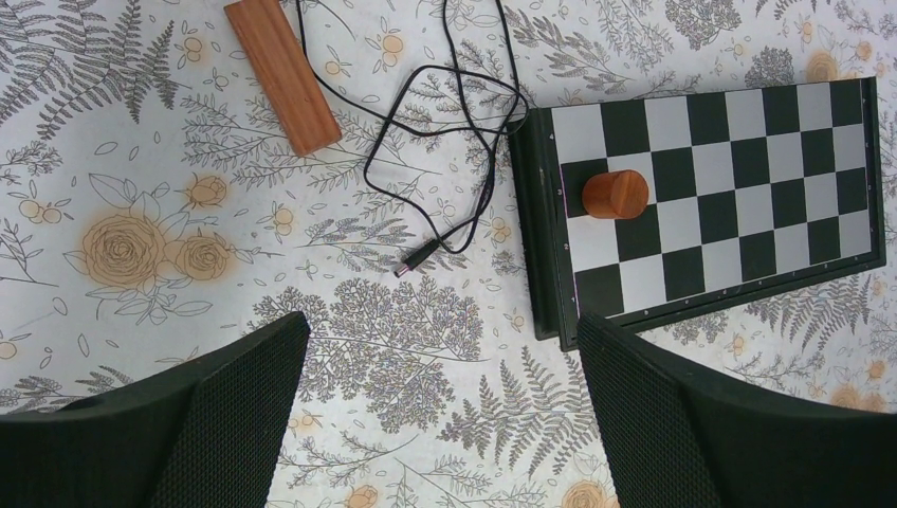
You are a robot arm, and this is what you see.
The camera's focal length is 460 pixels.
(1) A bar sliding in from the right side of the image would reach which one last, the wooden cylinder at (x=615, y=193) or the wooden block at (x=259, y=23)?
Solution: the wooden block
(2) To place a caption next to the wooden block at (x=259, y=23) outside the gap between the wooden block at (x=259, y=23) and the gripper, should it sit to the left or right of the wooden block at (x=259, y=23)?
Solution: left
